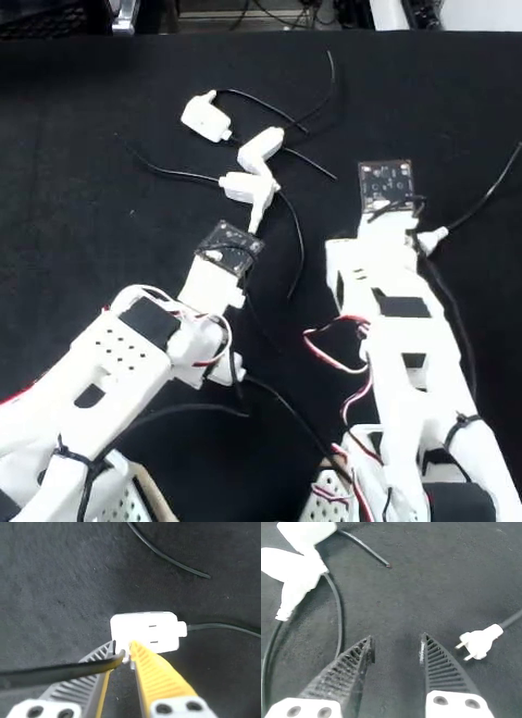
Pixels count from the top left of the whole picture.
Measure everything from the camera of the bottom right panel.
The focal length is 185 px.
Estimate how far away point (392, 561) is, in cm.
19.2
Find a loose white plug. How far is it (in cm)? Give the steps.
Location: (477, 642)
Opposite edges: (477, 631), (485, 656)
Span in the image = √((485 - 477)² + (656 - 631)²) = 26 px
Real span ≈ 2.2 cm
Depth = focal length × real span / span in the image = 185 × 2.2 / 26 = 15.7 cm
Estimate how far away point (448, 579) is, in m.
0.19
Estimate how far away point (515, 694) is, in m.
0.16
